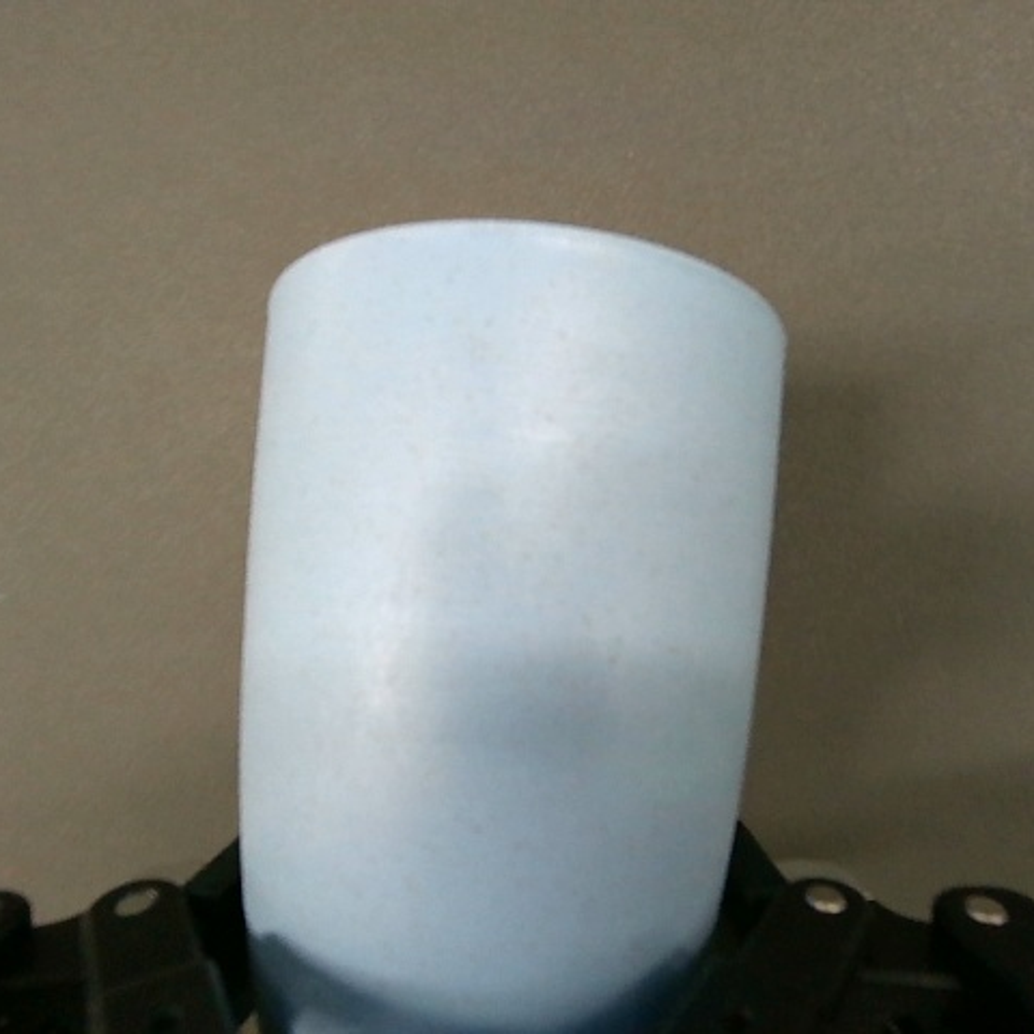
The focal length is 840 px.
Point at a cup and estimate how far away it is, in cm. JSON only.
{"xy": [513, 625], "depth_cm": 8.6}
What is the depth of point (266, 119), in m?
0.18
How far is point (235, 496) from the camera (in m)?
0.19
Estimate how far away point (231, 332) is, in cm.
19.0
